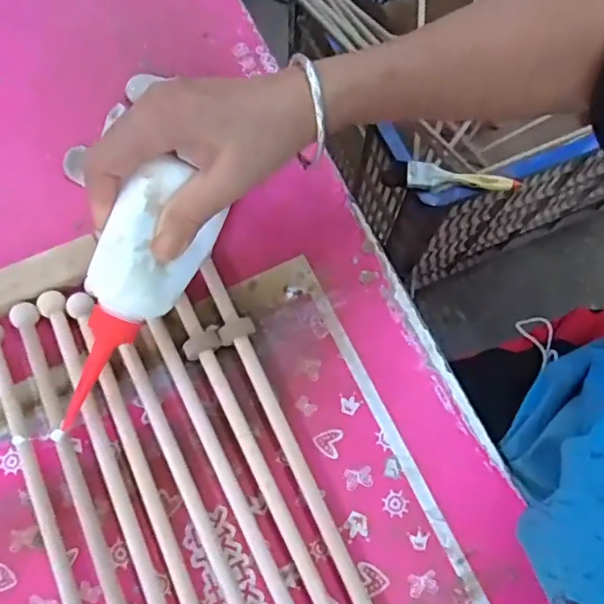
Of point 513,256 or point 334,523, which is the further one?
point 513,256

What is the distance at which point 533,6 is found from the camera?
0.342 metres

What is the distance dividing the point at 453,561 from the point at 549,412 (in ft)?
0.375

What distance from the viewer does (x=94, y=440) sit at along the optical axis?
1.274 ft

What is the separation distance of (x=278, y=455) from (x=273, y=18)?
1.216 m

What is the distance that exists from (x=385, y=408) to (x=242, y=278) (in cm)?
14.1

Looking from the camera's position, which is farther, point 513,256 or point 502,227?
point 513,256

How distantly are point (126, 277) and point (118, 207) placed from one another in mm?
40

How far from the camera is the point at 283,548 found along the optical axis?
1.218 feet

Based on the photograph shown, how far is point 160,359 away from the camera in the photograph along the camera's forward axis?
40.5 cm

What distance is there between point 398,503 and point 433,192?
45.0 centimetres

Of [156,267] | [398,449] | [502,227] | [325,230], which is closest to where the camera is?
[156,267]

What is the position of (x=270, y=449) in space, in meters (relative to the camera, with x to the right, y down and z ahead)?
(-0.021, 0.099, 0.391)

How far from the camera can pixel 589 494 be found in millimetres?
264

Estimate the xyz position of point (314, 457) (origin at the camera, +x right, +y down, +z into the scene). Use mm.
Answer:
(8, 104, 392)

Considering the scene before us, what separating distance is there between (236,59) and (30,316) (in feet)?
0.867

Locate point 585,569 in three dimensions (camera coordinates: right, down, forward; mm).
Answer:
(126, 119, 260)

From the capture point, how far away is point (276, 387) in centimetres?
40.5

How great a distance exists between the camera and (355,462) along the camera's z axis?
39.3 centimetres

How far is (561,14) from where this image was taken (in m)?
0.339

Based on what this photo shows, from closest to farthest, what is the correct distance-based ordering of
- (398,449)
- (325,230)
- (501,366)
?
(398,449) → (325,230) → (501,366)

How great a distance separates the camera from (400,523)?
1.250 feet

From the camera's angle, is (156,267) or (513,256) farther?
(513,256)
